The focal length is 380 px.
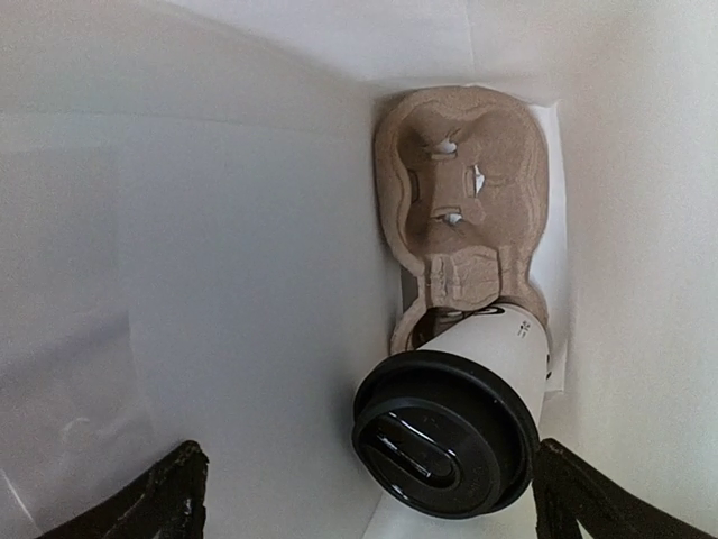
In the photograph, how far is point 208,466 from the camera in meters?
0.098

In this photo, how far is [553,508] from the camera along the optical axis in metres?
0.078

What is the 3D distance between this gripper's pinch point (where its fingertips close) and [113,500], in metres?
0.065

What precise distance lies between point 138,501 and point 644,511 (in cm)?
10.3

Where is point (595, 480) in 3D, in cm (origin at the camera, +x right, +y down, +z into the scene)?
(5.2, 4.8, 6.5)

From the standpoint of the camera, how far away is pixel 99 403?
0.071m

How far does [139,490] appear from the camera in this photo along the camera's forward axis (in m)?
0.063

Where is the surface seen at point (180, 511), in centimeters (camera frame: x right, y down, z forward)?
(-4.6, 6.1, 7.4)

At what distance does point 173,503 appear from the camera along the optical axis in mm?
72

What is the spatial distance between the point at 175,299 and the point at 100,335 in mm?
26

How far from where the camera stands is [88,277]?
0.072 metres

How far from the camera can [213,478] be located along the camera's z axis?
9.7 cm

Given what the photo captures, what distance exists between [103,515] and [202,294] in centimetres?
6.9

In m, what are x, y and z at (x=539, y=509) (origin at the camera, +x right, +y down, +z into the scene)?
(0.049, 0.068, 0.084)

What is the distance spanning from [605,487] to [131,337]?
11.7cm

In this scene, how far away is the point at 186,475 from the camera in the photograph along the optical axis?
8.0 centimetres

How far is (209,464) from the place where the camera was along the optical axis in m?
0.097
